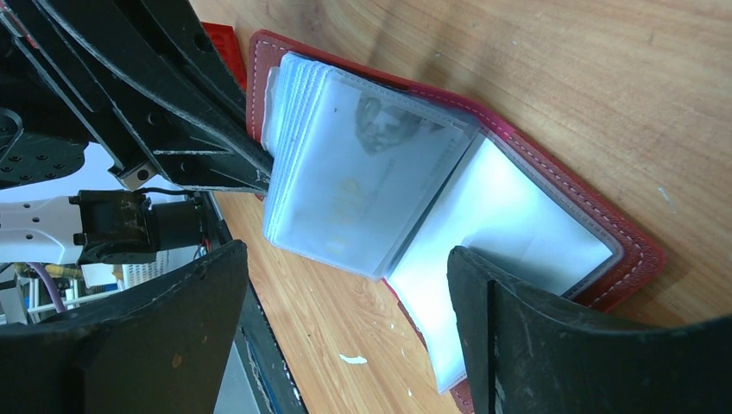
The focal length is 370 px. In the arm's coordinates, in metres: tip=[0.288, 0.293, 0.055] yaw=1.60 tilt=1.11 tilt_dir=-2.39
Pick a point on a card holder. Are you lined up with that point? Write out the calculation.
Card holder: pixel (631, 266)
Going straight down, the gripper lands at: (389, 241)
Gap right in the picture ≈ 0.087 m
Gap up in the picture ≈ 0.007 m (measured parallel to the ground, though from here the point appears below the landing spot)
Picture right, in the arm's axes = (cos(yaw), sin(yaw)) = (cos(1.60), sin(1.60)) = (-0.029, 1.000)
Picture up, in the arm's axes = (-sin(yaw), cos(yaw)) = (-1.000, -0.029)
Move = gap right × picture right + gap up × picture up = 0.087 × (-0.029, 1.000) + 0.007 × (-1.000, -0.029) = (-0.010, 0.087) m
New position = tip + move = (0.288, 0.293) + (-0.010, 0.087) = (0.278, 0.380) m
Distance to move = √((-0.010)² + 0.087²) = 0.088 m
Lined up (within 0.02 m)? 0.088 ≥ 0.02, so no
